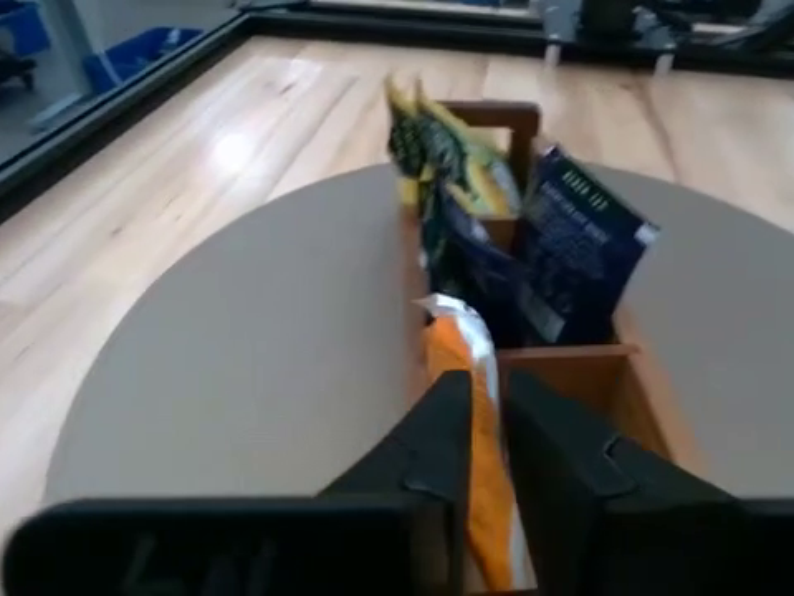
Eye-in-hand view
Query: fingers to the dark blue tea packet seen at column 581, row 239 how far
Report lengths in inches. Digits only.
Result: 3.4
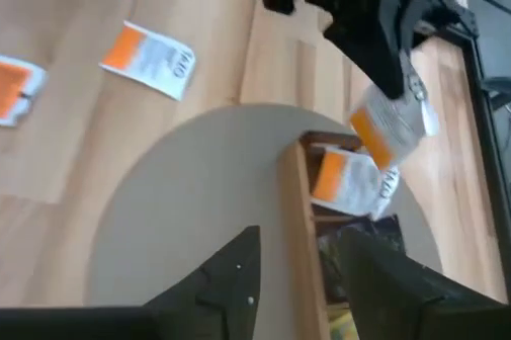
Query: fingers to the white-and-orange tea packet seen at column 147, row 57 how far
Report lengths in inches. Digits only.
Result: 12.2
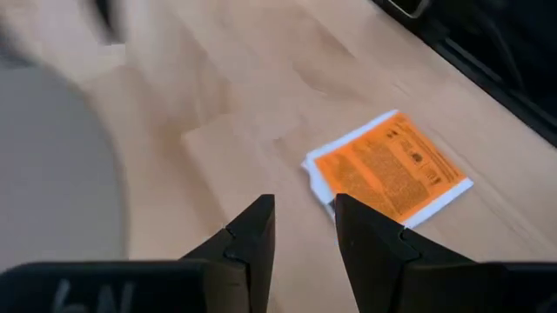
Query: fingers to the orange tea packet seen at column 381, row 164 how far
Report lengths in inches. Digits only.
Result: 3.2
